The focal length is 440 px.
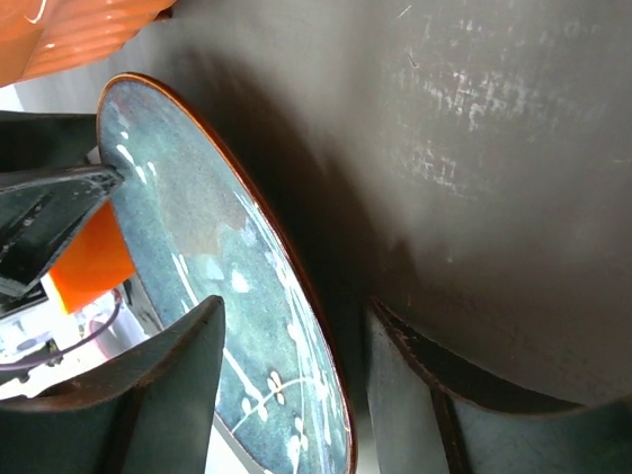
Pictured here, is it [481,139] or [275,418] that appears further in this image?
[275,418]

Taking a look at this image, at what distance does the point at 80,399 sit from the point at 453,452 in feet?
0.183

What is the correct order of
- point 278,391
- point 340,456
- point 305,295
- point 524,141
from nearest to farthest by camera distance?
point 524,141 → point 305,295 → point 340,456 → point 278,391

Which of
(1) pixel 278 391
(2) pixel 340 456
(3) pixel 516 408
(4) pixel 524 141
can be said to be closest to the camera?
(3) pixel 516 408

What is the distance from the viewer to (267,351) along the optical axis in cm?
21.8

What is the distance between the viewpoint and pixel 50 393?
7.1 centimetres

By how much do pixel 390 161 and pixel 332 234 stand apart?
0.041m

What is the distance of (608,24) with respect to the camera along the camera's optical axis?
7.1 centimetres

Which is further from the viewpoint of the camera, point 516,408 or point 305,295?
point 305,295

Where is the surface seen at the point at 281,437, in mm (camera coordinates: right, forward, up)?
(-18, 227, -105)

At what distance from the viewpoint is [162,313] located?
0.961 feet

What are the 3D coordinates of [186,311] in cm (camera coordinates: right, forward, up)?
(-8.2, 27.8, -4.7)

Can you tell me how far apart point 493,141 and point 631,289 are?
0.038 m

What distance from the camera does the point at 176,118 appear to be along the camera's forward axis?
16.4 cm

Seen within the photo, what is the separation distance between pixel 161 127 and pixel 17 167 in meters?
0.142

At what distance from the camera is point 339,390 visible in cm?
13.5

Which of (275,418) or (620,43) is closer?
(620,43)

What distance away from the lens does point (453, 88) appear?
9.6 centimetres

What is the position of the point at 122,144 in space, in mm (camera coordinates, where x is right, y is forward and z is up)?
(-99, 223, 47)

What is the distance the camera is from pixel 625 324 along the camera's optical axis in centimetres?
8.6

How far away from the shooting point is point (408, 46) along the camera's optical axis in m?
0.100

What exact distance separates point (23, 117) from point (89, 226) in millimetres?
82

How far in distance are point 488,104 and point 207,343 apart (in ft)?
0.289
